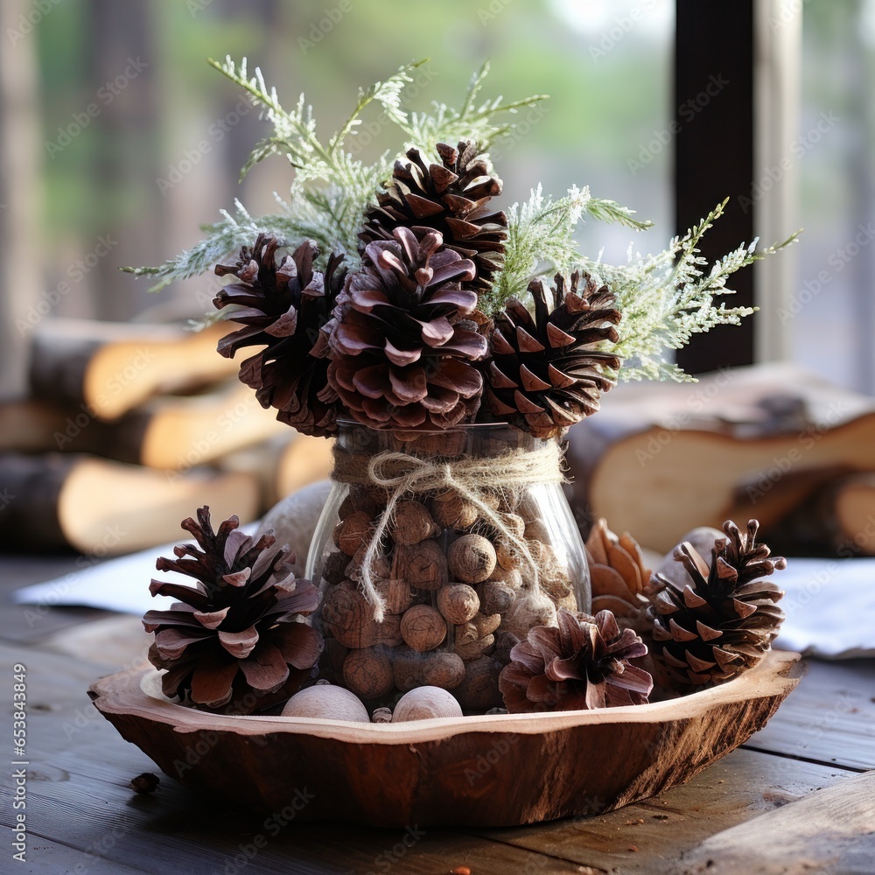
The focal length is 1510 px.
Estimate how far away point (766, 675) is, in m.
0.681
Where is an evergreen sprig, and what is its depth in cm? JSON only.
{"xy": [329, 169], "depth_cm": 72.8}
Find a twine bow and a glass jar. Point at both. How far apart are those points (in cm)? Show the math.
Twine bow: at (446, 479), depth ≈ 66.7 cm
Glass jar: at (442, 559), depth ≈ 66.6 cm
Difference across the image ≈ 3.5 cm
Depth difference = 66.7 − 66.6 = 0.1 cm
Distance = √(difference across the image² + depth difference²) = √(3.5² + 0.1²) = 3.5 cm
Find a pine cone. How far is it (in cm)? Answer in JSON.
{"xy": [409, 336], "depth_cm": 63.7}
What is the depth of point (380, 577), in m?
0.663
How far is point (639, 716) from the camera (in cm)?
61.4
